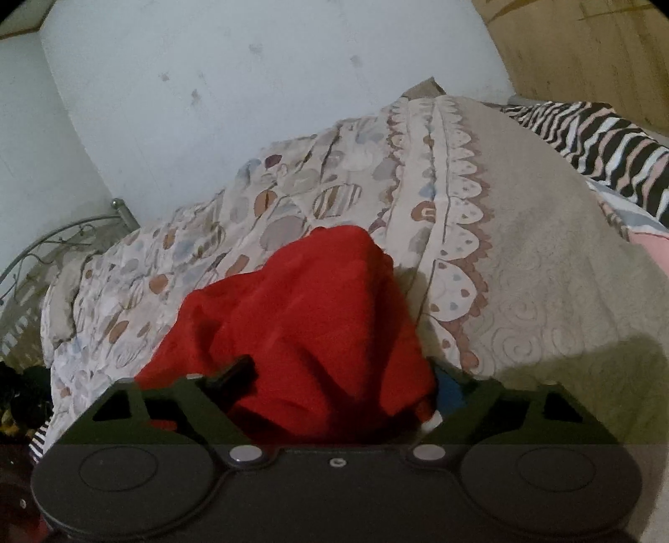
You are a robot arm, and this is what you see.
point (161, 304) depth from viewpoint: 536 mm
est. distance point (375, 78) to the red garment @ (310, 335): 1395 mm
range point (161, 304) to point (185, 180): 1342 mm
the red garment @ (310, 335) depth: 117 mm
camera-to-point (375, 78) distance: 1136 mm
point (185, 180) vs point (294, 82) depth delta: 377 mm
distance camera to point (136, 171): 1571 mm
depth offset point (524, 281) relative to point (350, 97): -1046 mm
